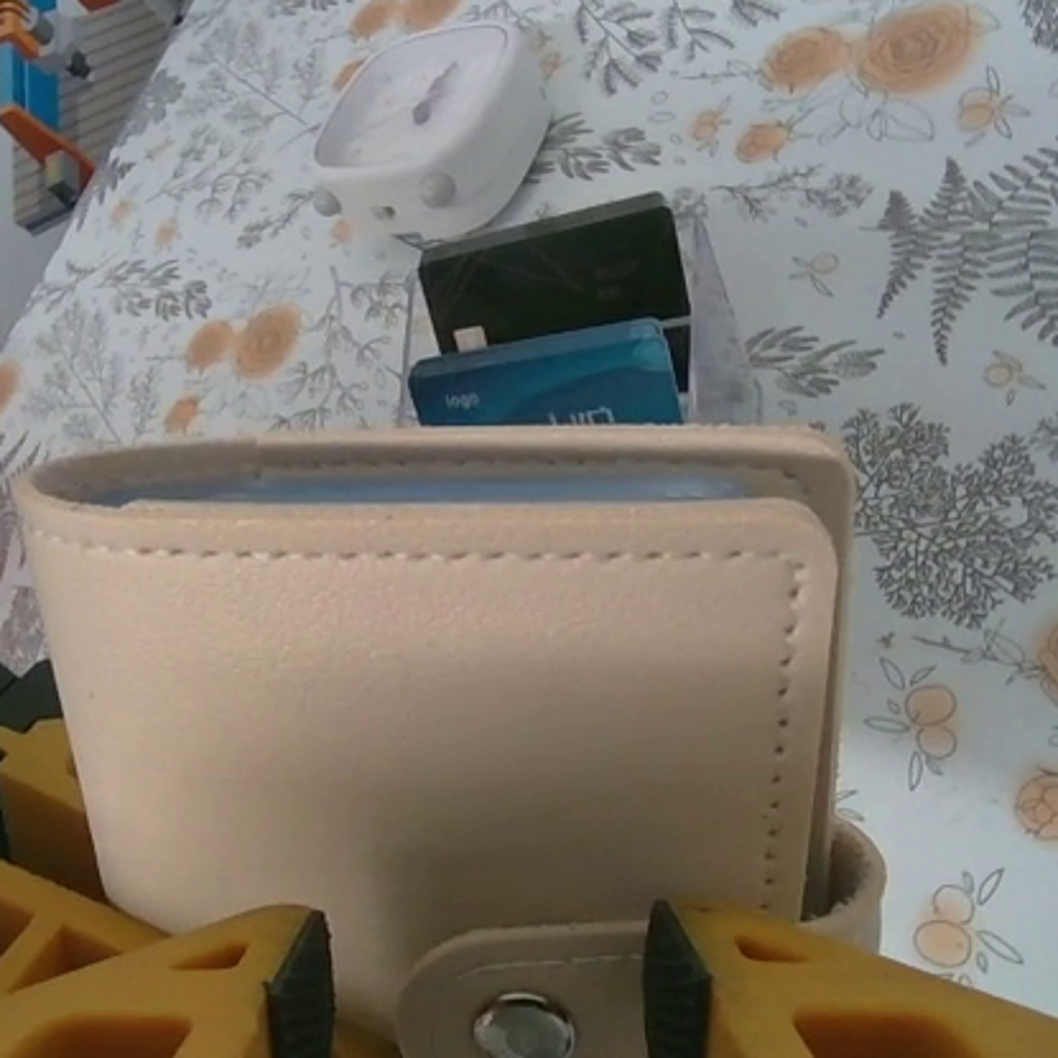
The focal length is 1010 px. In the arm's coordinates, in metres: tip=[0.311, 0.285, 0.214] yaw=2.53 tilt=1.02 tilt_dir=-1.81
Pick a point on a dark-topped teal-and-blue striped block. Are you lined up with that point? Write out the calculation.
Dark-topped teal-and-blue striped block: at (559, 332)
Going straight down, the gripper lands at: (496, 954)
Offset right in the picture ≈ -0.056 m (measured in the arm's xy plane; from this camera angle, the point appears right of the landing spot)
Offset up in the picture ≈ 0.201 m
Picture right, in the arm's axes = (cos(yaw), sin(yaw)) = (cos(2.53), sin(2.53)) = (-0.819, 0.574)
Picture up, in the arm's axes = (-sin(yaw), cos(yaw)) = (-0.574, -0.819)
Move = offset right × picture right + offset up × picture up = -0.056 × (-0.819, 0.574) + 0.201 × (-0.574, -0.819) = (-0.070, -0.197) m
Goal = tip + move = (0.311, 0.285) + (-0.070, -0.197) = (0.241, 0.088) m
Length of the move = √((-0.070)² + (-0.197)²) = 0.209 m
Lined up (within 0.02 m)? 0.209 ≥ 0.02, so no
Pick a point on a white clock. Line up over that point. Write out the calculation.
White clock: at (432, 95)
Going straight down, the gripper lands at: (496, 954)
Offset right in the picture ≈ -0.117 m
Offset up in the picture ≈ 0.367 m
Picture right, in the arm's axes = (cos(yaw), sin(yaw)) = (cos(2.53), sin(2.53)) = (-0.819, 0.574)
Picture up, in the arm's axes = (-sin(yaw), cos(yaw)) = (-0.574, -0.819)
Move = offset right × picture right + offset up × picture up = -0.117 × (-0.819, 0.574) + 0.367 × (-0.574, -0.819) = (-0.115, -0.368) m
Goal = tip + move = (0.311, 0.285) + (-0.115, -0.368) = (0.196, -0.083) m
Length of the move = √((-0.115)² + (-0.368)²) = 0.386 m
Lined up before moving (within 0.02 m)? 0.386 ≥ 0.02, so no
